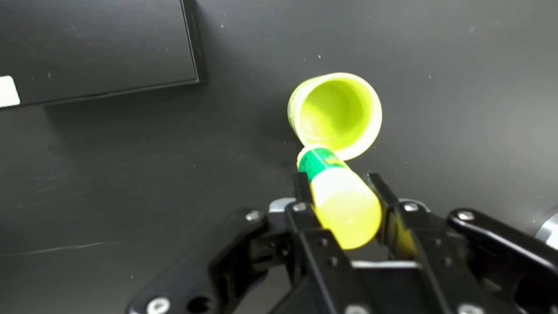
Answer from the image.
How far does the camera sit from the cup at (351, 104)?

390 millimeters

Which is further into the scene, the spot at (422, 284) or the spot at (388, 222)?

the spot at (388, 222)

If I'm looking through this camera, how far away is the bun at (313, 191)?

can't see any bun

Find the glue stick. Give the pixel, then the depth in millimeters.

(349, 209), 142 millimeters

